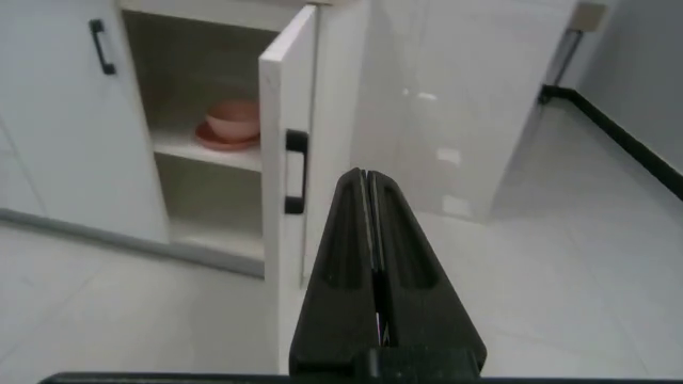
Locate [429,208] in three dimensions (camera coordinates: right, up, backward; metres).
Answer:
(0.352, -0.062, -1.383)

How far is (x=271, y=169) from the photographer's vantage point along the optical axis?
0.332m

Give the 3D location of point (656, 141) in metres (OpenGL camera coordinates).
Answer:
(1.593, 0.262, -1.743)

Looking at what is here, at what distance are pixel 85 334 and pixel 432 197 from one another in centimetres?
114.9

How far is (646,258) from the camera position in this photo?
4.203 feet

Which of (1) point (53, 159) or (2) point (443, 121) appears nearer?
(1) point (53, 159)

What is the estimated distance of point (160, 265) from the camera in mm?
1025

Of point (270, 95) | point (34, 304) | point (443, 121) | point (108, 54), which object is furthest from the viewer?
point (443, 121)

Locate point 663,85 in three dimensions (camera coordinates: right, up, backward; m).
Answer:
(1.612, 0.538, -1.730)

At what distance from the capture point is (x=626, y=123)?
1.961 m

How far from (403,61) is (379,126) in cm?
23.6

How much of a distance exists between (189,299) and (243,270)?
0.521 feet

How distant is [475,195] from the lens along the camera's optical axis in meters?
1.318

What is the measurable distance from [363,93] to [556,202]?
1023 millimetres

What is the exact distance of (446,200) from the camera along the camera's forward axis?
4.429ft

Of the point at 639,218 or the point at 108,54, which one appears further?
the point at 639,218

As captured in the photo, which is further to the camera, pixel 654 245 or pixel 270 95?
pixel 654 245

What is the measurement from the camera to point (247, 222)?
3.353 feet

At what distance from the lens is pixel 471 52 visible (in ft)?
3.519

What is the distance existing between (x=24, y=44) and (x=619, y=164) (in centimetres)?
249.0

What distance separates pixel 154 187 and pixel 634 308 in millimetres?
1435

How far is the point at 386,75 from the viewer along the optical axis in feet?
3.785

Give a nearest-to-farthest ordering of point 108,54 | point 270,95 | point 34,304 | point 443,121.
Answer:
point 270,95
point 108,54
point 34,304
point 443,121
